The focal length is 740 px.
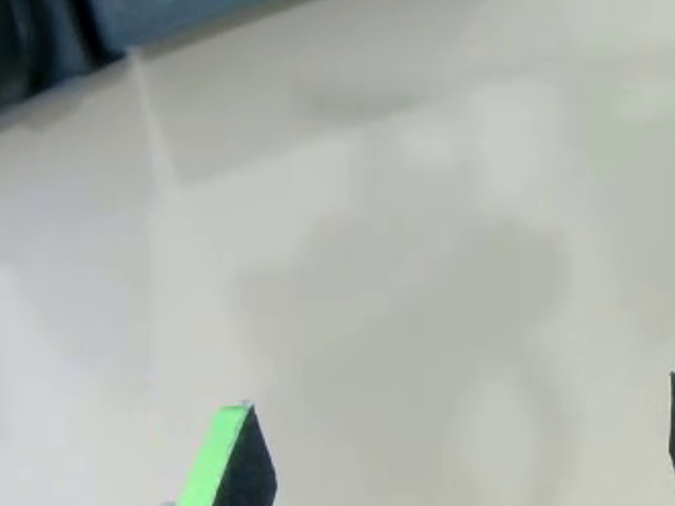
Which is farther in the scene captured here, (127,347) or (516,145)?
(127,347)

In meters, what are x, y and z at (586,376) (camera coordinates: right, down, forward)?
(0.132, 0.068, 0.381)

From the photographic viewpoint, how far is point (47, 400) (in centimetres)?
40.5

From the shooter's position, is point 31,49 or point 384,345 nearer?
point 31,49

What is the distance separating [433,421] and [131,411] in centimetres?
16.7

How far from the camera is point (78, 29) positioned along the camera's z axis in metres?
0.32

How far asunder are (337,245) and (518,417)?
134 mm

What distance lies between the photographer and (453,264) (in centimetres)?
37.9

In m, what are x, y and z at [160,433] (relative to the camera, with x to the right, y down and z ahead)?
(-0.101, 0.101, 0.402)

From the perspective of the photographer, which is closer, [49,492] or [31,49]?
[31,49]

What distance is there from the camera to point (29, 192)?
0.39 m

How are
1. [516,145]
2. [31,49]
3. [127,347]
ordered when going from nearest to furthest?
[31,49], [516,145], [127,347]

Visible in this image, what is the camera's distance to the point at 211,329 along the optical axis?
1.288 feet

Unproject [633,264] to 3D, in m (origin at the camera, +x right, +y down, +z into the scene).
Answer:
(0.156, 0.007, 0.372)

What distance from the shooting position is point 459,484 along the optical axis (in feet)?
1.29

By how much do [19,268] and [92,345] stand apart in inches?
2.40

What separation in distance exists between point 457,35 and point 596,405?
0.697 ft

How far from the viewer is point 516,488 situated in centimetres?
39.1

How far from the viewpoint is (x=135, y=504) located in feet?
1.34

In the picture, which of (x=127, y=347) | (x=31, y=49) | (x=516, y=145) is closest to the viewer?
(x=31, y=49)

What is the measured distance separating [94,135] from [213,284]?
103mm

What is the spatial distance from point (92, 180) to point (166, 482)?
0.564 ft

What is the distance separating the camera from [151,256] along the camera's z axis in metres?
0.39
